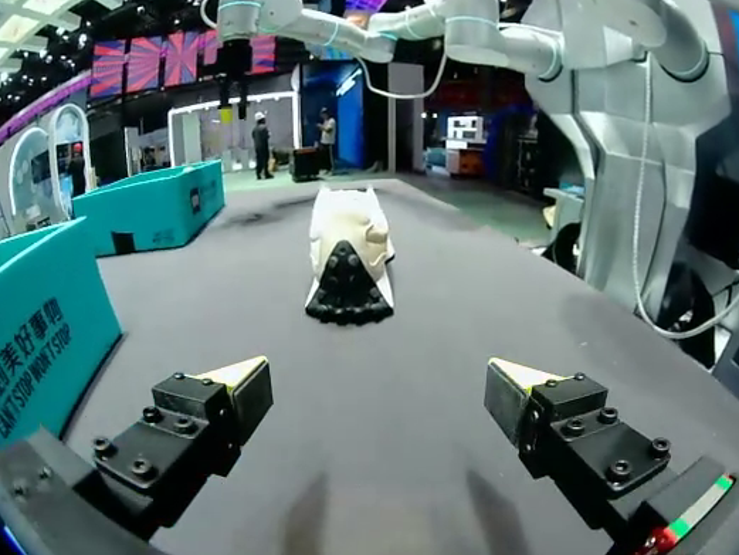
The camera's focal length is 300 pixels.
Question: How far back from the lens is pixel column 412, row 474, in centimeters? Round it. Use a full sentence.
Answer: In this image, the depth of pixel column 412, row 474 is roughly 15 cm.

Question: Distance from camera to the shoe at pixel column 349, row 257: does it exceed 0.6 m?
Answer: no

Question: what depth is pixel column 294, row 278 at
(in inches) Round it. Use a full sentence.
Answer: From the viewpoint of this photo, pixel column 294, row 278 is 16 in away.

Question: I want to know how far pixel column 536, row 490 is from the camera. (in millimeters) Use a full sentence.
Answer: The z-distance from the camera to pixel column 536, row 490 is 127 mm.

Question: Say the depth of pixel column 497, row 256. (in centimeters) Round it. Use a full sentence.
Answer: In camera coordinates, pixel column 497, row 256 has a depth of 45 cm.

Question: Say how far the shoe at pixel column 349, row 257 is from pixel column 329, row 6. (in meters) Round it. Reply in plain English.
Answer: Straight-line distance, the shoe at pixel column 349, row 257 to pixel column 329, row 6: 5.84 m.

